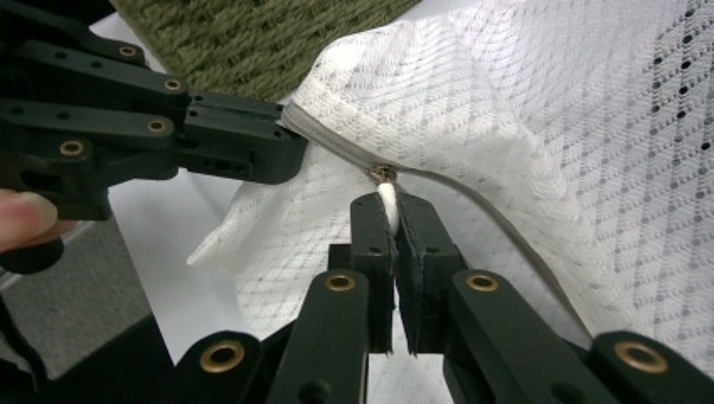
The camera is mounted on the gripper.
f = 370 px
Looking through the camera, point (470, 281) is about 7.0 cm away.
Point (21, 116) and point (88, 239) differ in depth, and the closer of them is point (21, 116).
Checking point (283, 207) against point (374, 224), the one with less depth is point (374, 224).
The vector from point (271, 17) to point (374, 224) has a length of 16.9 cm.
